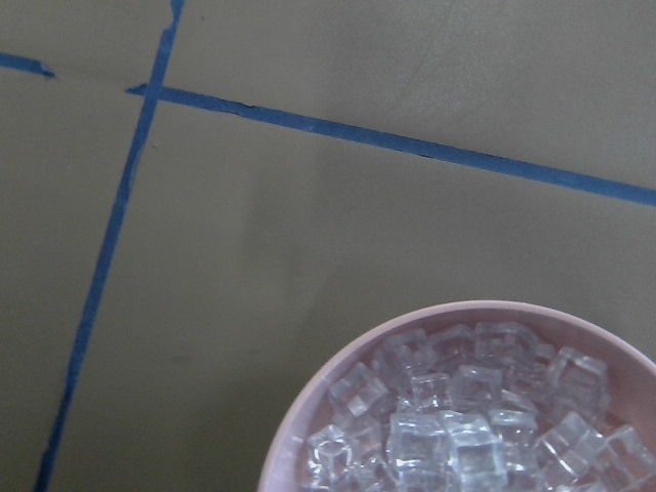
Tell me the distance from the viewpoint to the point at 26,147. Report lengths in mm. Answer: 333
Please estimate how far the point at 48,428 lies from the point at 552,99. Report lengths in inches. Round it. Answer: 16
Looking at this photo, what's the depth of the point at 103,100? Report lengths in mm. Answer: 331
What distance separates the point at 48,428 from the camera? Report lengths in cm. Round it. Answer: 32
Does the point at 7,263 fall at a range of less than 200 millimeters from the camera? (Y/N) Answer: N
